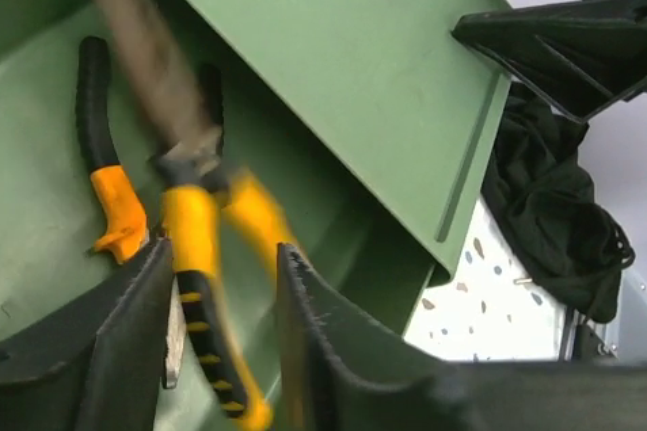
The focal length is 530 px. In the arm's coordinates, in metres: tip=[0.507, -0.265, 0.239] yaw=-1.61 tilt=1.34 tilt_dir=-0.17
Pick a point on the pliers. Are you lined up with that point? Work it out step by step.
Pliers: pixel (126, 235)
Going straight down, the gripper lands at: (211, 257)
Error right in the image: about -0.009 m
Error up in the image: about 0.021 m
Image right, in the arm's axes = (cos(yaw), sin(yaw)) = (cos(-1.61), sin(-1.61)) = (-0.039, -0.999)
Image up, in the arm's axes = (-sin(yaw), cos(yaw)) = (0.999, -0.039)
Move = error right * image right + error up * image up = -0.009 * (-0.039, -0.999) + 0.021 * (0.999, -0.039) = (0.021, 0.008) m
Target = tip + move = (0.507, -0.265) + (0.021, 0.008) = (0.528, -0.257) m
Distance to move = sqrt(0.021^2 + 0.008^2) = 0.022 m
Lined up (within 0.02 m)? 0.022 >= 0.02, so no
